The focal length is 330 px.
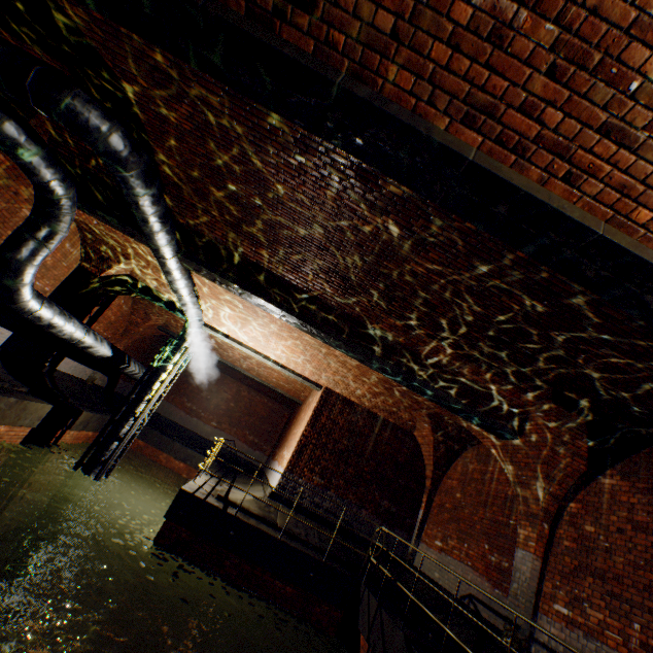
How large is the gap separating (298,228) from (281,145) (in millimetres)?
1601

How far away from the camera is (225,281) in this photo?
7.35 metres

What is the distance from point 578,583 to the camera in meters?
5.94

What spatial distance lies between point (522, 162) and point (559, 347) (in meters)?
3.32

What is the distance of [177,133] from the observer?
4.66 metres

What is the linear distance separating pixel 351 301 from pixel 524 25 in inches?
180

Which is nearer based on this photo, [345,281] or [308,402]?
[345,281]

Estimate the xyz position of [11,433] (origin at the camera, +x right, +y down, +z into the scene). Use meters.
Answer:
(-8.32, 2.82, 8.70)

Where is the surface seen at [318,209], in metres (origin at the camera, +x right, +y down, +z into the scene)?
(-0.11, -1.67, 4.69)

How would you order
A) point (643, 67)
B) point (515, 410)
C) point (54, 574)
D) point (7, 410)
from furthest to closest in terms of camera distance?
point (54, 574) > point (7, 410) > point (515, 410) > point (643, 67)

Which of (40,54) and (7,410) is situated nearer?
(40,54)

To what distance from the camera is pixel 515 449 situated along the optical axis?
7.67 meters

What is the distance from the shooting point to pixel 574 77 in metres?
2.24

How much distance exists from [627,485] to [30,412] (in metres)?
13.7

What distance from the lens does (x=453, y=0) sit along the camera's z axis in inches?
86.0

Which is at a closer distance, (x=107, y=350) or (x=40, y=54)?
(x=40, y=54)

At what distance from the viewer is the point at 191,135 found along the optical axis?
14.9 feet

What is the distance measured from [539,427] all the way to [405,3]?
7372 mm

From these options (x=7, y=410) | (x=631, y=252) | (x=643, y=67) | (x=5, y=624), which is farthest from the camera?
(x=5, y=624)

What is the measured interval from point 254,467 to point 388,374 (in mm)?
15011

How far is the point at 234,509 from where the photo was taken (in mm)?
8658

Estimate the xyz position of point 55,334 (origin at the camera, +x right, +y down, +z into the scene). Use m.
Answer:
(-6.57, 0.18, 7.96)

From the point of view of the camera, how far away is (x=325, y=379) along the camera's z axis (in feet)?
38.0
